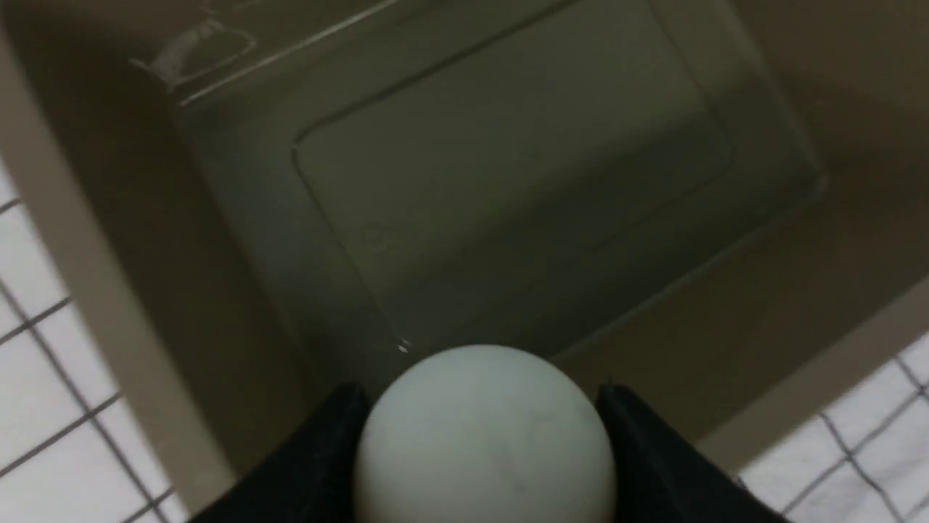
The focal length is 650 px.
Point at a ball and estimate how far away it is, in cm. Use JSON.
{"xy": [485, 451], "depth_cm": 8.7}
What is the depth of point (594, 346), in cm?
27.1
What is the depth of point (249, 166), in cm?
25.7
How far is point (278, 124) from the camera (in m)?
0.260
